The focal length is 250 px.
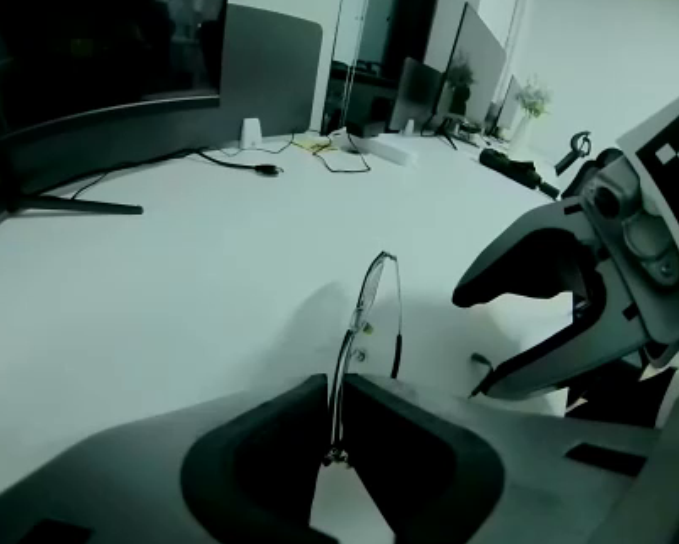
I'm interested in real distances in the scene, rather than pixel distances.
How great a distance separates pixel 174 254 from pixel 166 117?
275 mm

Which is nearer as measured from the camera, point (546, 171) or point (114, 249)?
point (114, 249)

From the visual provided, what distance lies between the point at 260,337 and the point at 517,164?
862mm

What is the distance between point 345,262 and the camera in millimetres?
260

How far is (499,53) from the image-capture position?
2.559 feet

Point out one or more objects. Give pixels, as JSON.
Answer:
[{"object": "monitor", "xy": [44, 26]}]

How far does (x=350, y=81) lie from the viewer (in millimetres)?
867

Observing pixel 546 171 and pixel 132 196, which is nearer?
pixel 132 196

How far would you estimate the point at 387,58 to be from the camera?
1190mm

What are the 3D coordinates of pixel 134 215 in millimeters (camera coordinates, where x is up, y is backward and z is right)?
(64, -249, -244)

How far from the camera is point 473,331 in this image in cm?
22.1

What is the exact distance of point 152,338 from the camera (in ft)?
0.524

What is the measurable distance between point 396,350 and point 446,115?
92.9 centimetres

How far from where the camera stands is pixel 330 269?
0.818 ft

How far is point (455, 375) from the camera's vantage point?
186mm

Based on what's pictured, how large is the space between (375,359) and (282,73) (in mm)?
521

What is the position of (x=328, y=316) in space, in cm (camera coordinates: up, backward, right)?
(-3.7, -20.8, -0.9)
